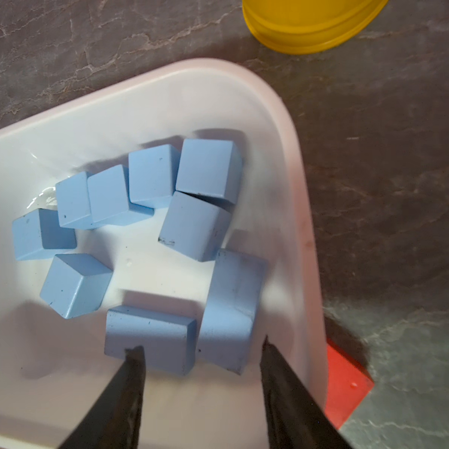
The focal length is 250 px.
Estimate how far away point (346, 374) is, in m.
0.12
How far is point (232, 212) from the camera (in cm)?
16.5
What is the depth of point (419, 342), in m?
0.12
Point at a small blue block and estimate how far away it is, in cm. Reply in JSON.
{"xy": [76, 283], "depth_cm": 16.3}
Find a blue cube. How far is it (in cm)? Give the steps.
Position in the image: (196, 223)
Opposite edges: (184, 254), (204, 201)
Size in the image = √((204 − 184)² + (254 − 201)²) = 57 px
True size ≈ 3.0 cm
Depth = focal length × true size / size in the image = 250 × 3.0 / 57 = 13.2 cm
